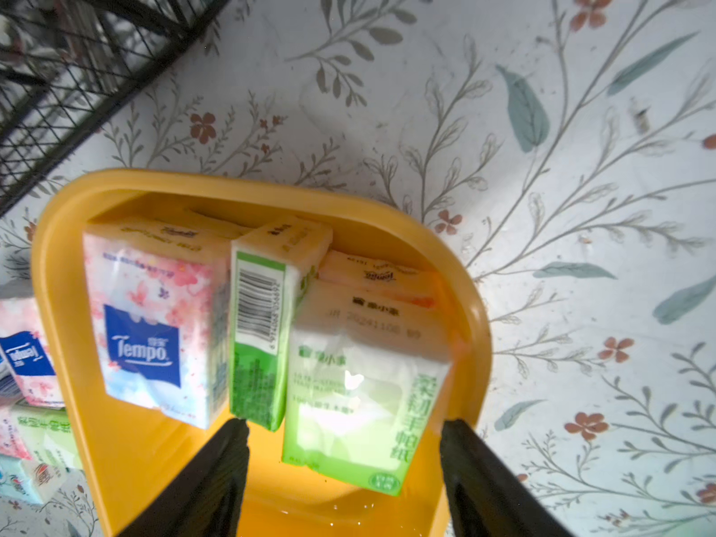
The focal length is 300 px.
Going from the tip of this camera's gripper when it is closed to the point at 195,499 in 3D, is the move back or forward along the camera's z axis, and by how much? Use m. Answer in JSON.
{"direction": "back", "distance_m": 0.032}

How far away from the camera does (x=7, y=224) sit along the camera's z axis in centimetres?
18.8

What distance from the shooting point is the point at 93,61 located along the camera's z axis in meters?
0.138

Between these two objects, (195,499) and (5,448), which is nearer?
(195,499)

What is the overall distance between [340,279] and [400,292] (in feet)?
0.083

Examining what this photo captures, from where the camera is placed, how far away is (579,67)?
4.82 inches

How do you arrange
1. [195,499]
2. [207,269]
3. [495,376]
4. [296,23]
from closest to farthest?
1. [195,499]
2. [207,269]
3. [296,23]
4. [495,376]

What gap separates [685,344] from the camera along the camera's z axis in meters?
0.154

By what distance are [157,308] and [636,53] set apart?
0.671 ft

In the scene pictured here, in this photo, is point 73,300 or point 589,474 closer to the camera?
point 73,300

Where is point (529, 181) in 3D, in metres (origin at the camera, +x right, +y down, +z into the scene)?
(0.077, -0.037, 0.139)

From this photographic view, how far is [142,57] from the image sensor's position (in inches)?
5.43

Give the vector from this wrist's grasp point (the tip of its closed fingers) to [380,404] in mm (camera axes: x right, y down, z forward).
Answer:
(10, -5, 10)

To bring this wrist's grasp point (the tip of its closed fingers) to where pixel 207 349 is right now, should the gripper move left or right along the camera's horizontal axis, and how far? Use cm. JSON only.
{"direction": "left", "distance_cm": 5.6}

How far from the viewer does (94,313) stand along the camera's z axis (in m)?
0.117

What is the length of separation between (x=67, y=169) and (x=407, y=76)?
19.6cm

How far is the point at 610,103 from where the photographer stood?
0.125 meters

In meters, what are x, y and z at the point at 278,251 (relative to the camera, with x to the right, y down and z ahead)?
(-0.029, -0.006, 0.107)

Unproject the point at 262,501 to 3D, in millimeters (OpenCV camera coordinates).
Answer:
(-72, 163, 227)

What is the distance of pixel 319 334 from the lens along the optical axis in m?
0.100

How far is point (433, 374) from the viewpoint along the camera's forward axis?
99 millimetres

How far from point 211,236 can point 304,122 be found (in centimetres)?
6.7

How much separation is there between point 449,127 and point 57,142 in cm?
20.7

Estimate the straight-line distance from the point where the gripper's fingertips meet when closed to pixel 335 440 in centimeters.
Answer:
2.4

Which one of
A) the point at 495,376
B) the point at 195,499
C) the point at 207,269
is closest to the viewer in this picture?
the point at 195,499

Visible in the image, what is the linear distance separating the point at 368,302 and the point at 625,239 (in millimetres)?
123

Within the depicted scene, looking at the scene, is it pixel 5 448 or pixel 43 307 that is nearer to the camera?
pixel 43 307
